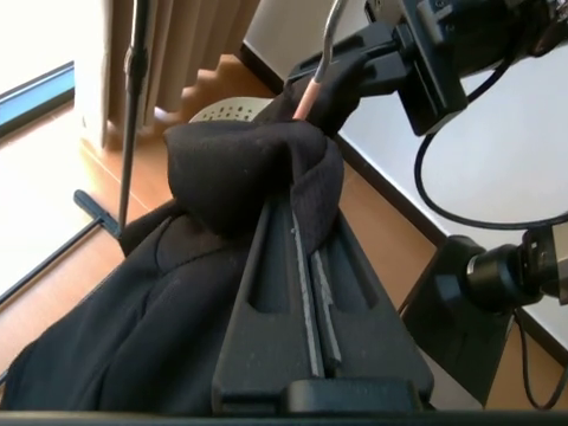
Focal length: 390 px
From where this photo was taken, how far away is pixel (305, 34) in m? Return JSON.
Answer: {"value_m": 1.58}
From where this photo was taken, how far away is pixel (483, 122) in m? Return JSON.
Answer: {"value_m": 1.39}
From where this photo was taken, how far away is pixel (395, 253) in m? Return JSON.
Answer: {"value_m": 1.71}
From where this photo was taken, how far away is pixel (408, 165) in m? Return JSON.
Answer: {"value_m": 1.67}
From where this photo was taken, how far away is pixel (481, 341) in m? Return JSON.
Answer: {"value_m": 0.56}
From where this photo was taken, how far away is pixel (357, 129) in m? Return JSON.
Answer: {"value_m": 1.73}
